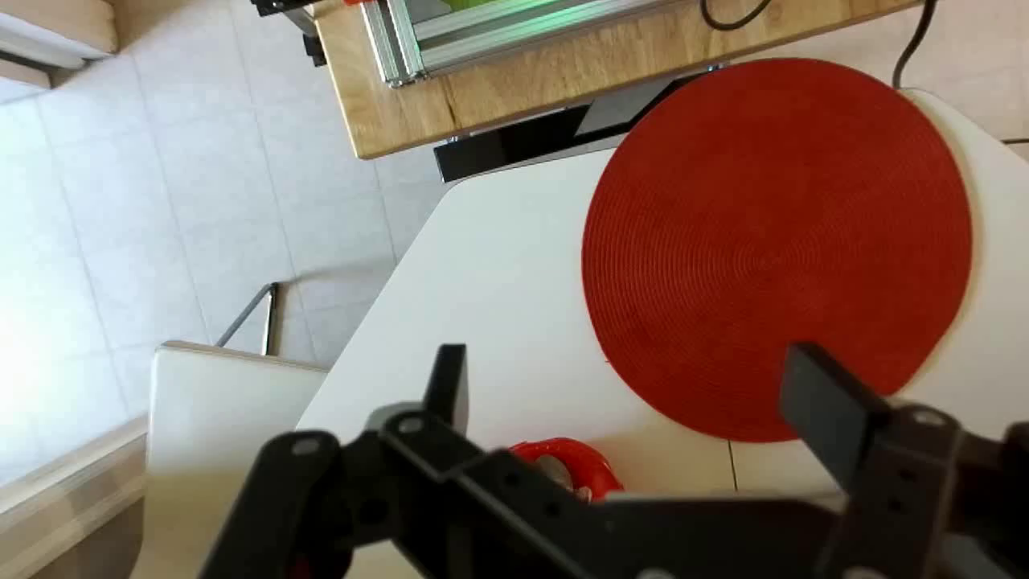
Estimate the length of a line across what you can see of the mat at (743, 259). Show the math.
True size ≈ 36.7 cm
Edge pixels: (595, 329), (954, 161)
Apparent size = √((954 − 595)² + (329 − 161)²) = 396 px
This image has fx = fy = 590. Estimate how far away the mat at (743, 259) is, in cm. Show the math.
Distance = focal length × true size / apparent size = 590 × 36.7 / 396 = 54.7 cm
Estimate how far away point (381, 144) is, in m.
0.56
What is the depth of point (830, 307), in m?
0.57
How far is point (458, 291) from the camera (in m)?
0.59
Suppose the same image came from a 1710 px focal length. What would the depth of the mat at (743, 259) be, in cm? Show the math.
Distance = focal length × true size / apparent size = 1710 × 36.7 / 396 = 158.5 cm
